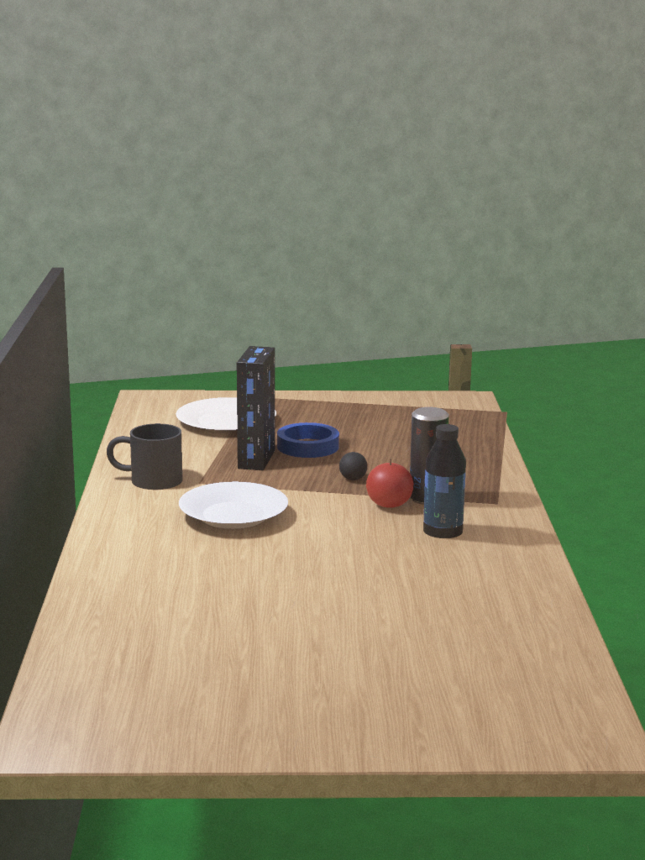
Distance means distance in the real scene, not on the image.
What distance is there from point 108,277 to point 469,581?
3560 millimetres

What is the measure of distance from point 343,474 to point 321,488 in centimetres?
4.4

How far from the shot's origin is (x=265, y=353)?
215.6 centimetres

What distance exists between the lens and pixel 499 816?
2.70m

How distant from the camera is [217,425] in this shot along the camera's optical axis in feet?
7.71

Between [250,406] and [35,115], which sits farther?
[35,115]

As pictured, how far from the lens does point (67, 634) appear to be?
5.439ft

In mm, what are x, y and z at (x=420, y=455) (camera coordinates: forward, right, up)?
(2019, 139, -36)

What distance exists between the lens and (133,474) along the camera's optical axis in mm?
2098

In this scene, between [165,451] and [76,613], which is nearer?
[76,613]

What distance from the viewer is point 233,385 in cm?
524.0

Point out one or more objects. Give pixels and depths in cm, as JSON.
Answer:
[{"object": "ball", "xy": [353, 466], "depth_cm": 210.7}, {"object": "plate", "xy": [233, 504], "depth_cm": 202.8}]

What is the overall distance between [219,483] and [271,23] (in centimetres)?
333.9

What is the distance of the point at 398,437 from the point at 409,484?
312mm

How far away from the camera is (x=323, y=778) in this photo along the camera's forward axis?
4.570 feet

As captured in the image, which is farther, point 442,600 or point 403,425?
point 403,425

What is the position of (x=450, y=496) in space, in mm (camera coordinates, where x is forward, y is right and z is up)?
(1912, 173, -90)

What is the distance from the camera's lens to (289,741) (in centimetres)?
144.5
